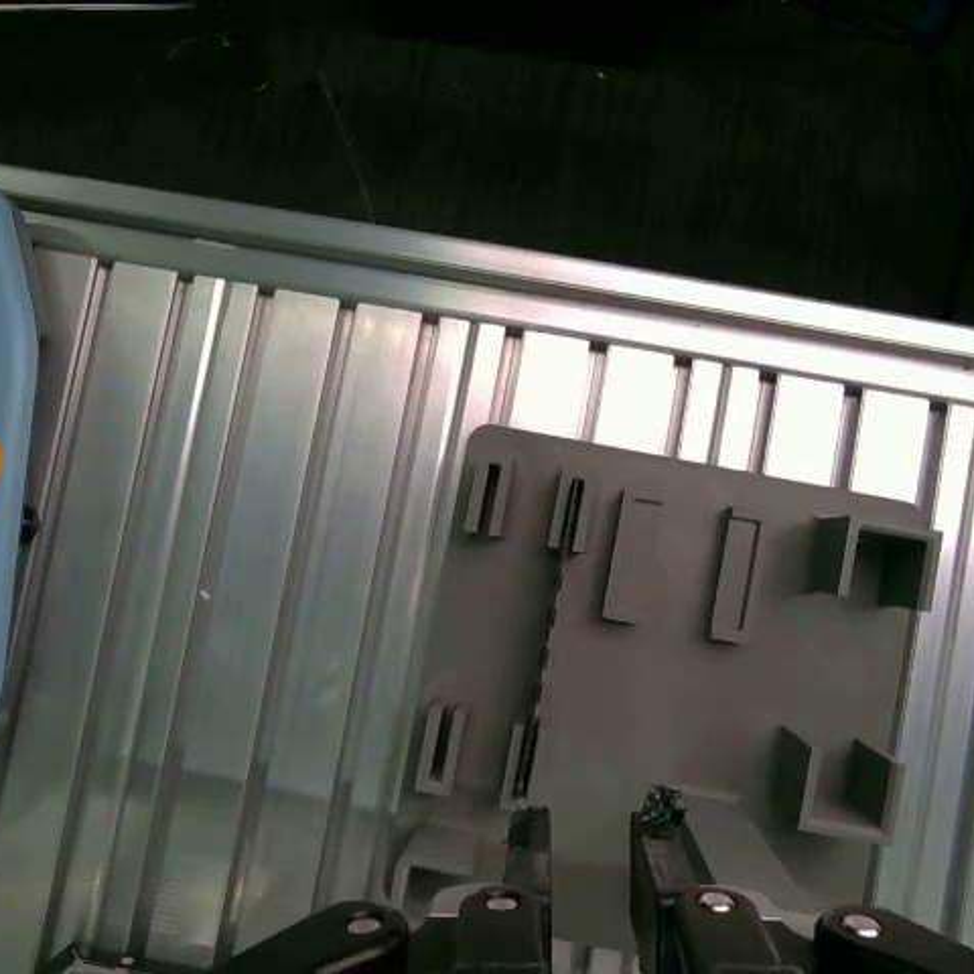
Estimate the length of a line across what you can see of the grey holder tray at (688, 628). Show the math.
True span ~ 20.8 cm
Opposite edges: (427, 665), (889, 745)
Span in pixels = sqrt((889 - 427)**2 + (745 - 665)**2) = 469 px
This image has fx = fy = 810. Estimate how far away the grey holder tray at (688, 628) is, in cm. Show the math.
Depth = focal length * true span / span in pixels = 810 * 20.8 / 469 = 35.9 cm
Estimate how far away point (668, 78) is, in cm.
118.8
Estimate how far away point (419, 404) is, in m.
0.373
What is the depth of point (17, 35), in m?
1.203
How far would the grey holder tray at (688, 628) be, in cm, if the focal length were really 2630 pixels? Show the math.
Depth = focal length * true span / span in pixels = 2630 * 20.8 / 469 = 116.6 cm
